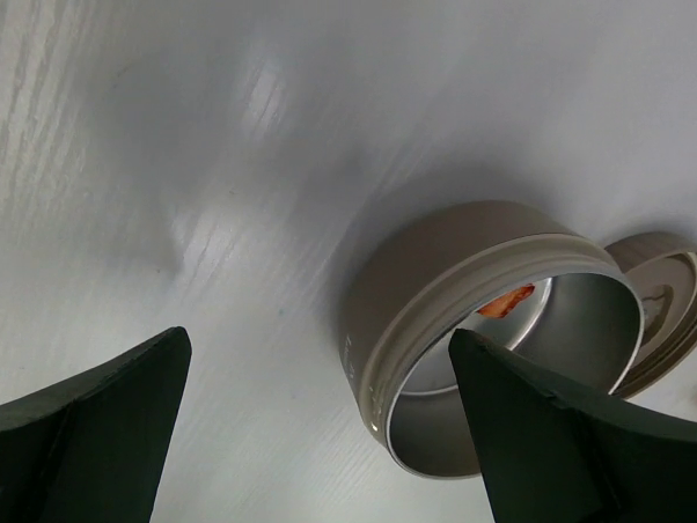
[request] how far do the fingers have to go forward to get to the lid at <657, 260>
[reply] 75 millimetres.
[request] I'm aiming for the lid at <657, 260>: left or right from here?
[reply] Right.
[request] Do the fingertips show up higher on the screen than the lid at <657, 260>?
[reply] No.
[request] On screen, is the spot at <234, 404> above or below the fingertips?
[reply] Below.
